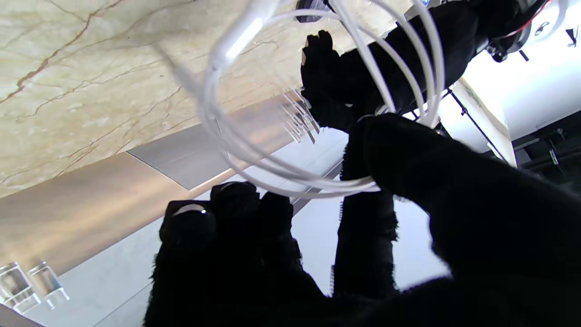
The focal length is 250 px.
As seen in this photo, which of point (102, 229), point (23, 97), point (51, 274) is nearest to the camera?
point (23, 97)

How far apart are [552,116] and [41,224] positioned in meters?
4.984

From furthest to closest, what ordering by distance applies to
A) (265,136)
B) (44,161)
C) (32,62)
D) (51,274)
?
(265,136), (51,274), (44,161), (32,62)

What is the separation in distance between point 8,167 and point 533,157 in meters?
4.934

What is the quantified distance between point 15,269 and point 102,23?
36.0cm

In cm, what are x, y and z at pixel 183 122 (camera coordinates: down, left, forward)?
(-7.9, 20.7, 47.9)

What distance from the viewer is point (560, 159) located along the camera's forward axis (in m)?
3.165

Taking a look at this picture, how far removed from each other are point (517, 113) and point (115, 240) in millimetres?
4568

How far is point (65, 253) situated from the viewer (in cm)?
36.5

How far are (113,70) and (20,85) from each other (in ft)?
0.252

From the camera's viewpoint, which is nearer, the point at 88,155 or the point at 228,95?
the point at 88,155

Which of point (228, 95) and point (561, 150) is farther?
point (561, 150)

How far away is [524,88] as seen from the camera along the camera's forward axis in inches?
120.03

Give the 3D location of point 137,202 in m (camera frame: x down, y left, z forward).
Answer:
(0.070, 0.278, 0.448)

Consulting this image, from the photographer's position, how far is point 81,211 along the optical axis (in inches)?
15.56

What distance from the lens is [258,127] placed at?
27.61 inches

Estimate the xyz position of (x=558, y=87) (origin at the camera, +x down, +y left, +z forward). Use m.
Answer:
(-0.941, -3.339, 3.008)

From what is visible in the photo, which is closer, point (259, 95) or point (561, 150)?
point (259, 95)

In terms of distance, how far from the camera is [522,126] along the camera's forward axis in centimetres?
350.4

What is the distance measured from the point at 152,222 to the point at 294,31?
0.430 metres

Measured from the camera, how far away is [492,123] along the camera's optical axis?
7.152 feet

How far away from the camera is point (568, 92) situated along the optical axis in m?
3.048

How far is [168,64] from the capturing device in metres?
0.310
